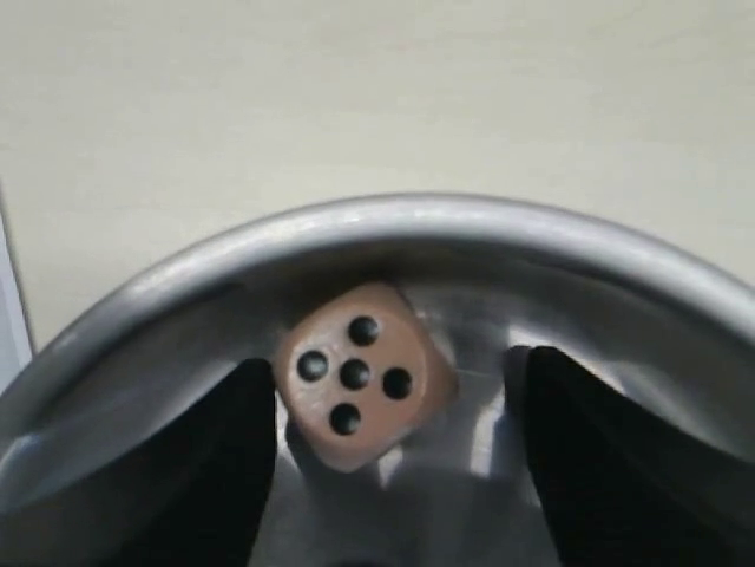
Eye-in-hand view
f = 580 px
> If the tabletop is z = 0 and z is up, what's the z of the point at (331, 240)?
0.043 m.
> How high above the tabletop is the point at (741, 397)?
0.027 m.
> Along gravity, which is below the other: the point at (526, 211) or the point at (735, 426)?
The point at (735, 426).
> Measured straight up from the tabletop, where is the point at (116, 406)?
0.026 m.
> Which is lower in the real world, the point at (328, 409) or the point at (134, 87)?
The point at (134, 87).
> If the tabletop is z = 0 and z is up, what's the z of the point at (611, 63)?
0.000 m.
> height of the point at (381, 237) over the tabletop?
0.043 m.
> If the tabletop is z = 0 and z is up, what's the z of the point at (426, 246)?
0.040 m.
